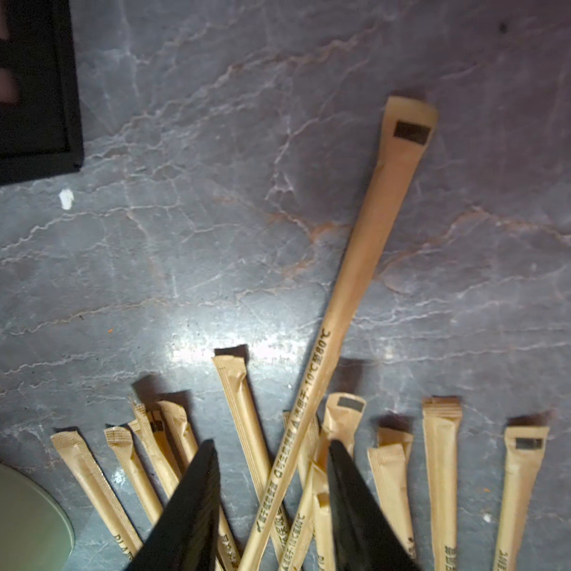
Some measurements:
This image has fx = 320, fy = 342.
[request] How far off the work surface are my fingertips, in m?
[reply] 0.045 metres.
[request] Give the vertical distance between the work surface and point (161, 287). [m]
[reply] 0.000 metres.
